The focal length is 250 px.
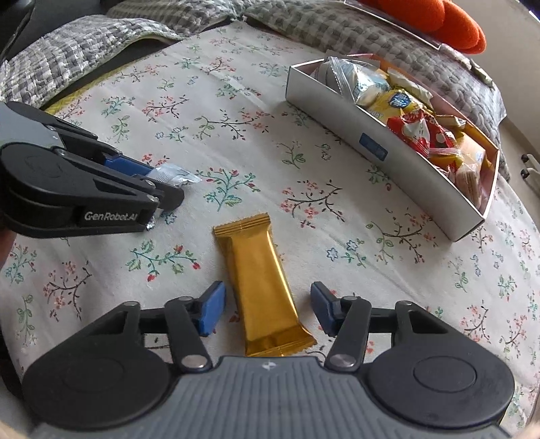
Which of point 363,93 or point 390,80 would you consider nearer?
point 363,93

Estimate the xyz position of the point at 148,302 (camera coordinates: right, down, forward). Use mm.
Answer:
(-80, 49, 151)

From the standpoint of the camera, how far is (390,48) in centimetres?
30.5

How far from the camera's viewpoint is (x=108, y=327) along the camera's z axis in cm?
7.0

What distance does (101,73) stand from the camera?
27.4 cm

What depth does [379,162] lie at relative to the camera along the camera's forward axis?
224mm

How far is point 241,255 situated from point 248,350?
63mm

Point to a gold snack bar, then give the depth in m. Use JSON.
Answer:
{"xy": [261, 287], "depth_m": 0.152}

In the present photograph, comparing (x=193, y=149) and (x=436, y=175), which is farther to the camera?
(x=193, y=149)

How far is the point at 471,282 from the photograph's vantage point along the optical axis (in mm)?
183

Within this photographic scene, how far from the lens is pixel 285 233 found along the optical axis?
18.8 centimetres

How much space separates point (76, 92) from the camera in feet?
0.841

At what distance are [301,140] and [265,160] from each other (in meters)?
0.048

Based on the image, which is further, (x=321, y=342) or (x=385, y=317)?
(x=321, y=342)

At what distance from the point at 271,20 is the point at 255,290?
1.658ft

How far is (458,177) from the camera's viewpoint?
17.2 cm

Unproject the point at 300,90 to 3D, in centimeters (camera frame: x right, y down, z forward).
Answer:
(3.7, -15.4, 24.6)

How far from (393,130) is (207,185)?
17.2 centimetres

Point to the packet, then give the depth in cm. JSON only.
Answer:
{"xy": [172, 176], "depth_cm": 18.0}
